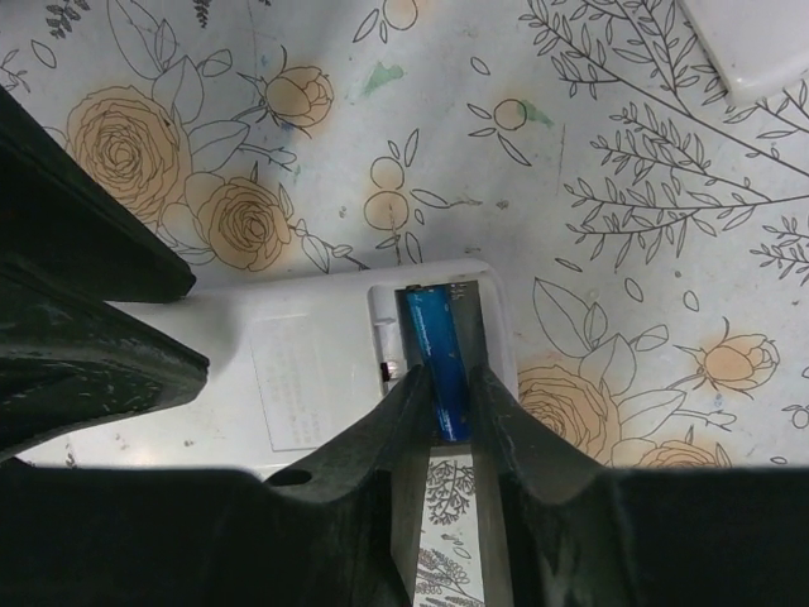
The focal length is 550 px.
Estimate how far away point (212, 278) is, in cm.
16.4
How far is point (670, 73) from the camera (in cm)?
13.6
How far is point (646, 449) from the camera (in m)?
0.158
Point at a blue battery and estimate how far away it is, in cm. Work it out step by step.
Location: (429, 297)
Endpoints: (426, 287), (456, 440)
Size in pixels = √((456 − 426)² + (440 − 287)²) = 156 px
Physical size ≈ 4.3 cm
Depth = focal length × physical size ÷ size in pixels = 550 × 4.3 ÷ 156 = 15.2 cm
